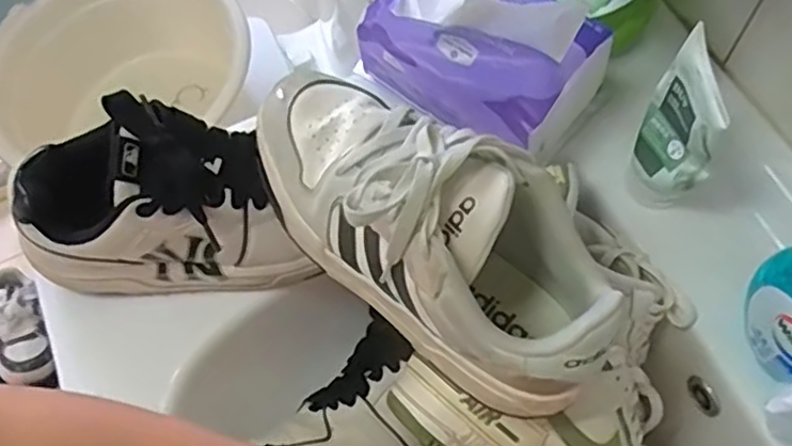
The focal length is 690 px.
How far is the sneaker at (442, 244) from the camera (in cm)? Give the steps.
Edge pixels: (277, 82), (602, 365)
Real size across the line of sight ≈ 23.2 cm
Size in the image = sqrt((602 - 277)^2 + (365 - 82)^2) = 431 px
Depth = focal length * real size / size in the image = 690 * 23.2 / 431 = 37.1 cm
